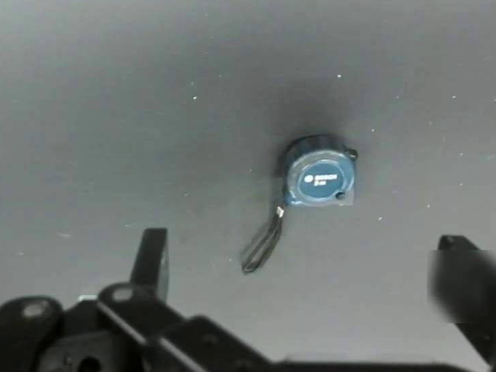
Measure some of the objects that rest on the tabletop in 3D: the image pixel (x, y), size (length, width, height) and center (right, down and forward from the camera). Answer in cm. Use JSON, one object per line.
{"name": "blue tape measure", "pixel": [317, 170], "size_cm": [16.5, 6.9, 3.6], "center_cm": [4.8, 2.7, 46.7]}

